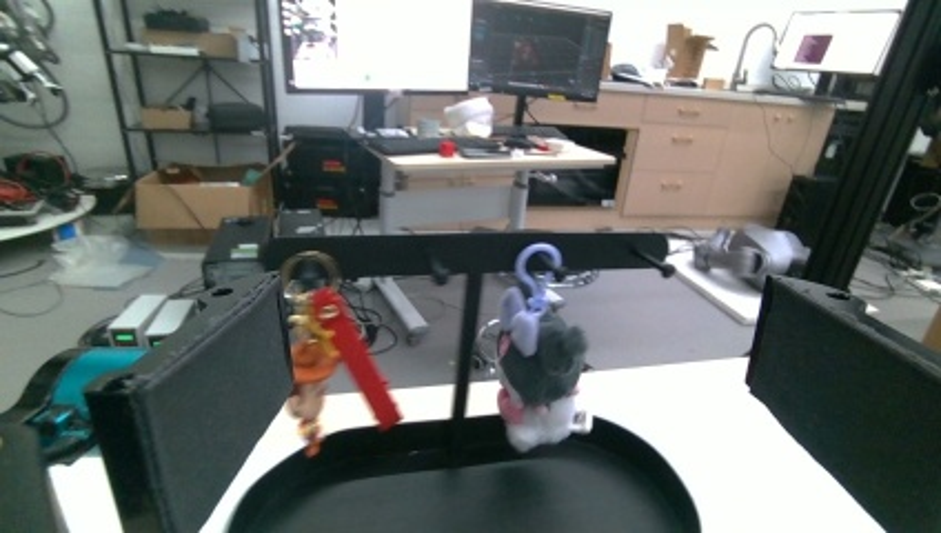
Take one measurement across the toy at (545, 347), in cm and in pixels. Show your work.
Real size ~ 5.8 cm
Endpoints: (498, 349), (587, 346)
Size in the image = sqrt((587 - 498)**2 + (349 - 346)**2) = 89 px
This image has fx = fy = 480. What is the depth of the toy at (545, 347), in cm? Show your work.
Depth = focal length * real size / size in the image = 480 * 5.8 / 89 = 31.3 cm
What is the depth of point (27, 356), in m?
1.474
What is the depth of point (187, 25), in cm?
245.1
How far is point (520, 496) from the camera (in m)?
0.349
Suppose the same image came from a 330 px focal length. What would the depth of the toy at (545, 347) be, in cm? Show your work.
Depth = focal length * real size / size in the image = 330 * 5.8 / 89 = 21.5 cm
